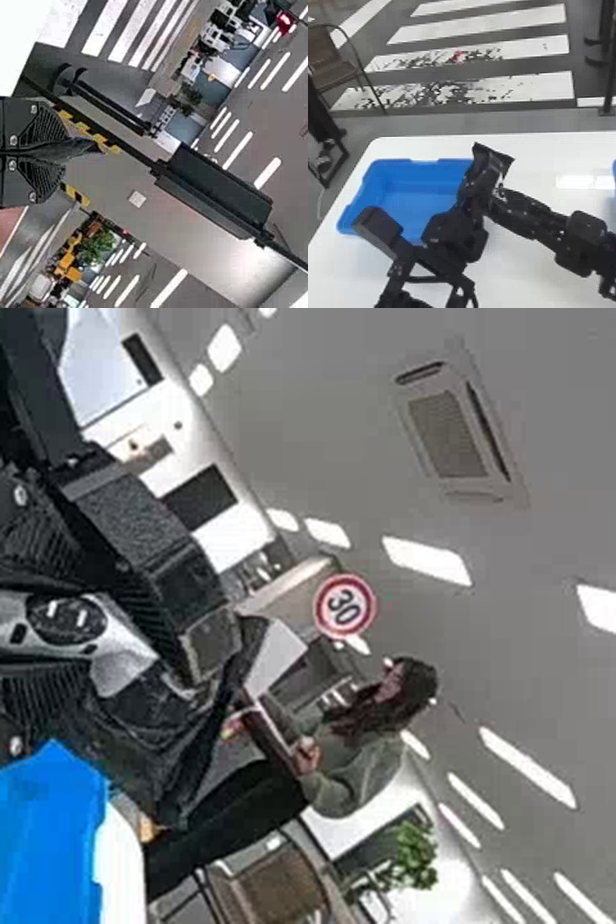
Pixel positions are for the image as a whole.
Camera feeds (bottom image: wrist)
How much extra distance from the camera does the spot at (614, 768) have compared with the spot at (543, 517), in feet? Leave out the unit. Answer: 2.6
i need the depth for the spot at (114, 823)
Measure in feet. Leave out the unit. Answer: 2.3
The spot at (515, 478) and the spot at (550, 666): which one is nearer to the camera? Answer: spot at (515, 478)
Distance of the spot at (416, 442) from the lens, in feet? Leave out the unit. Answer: 12.1
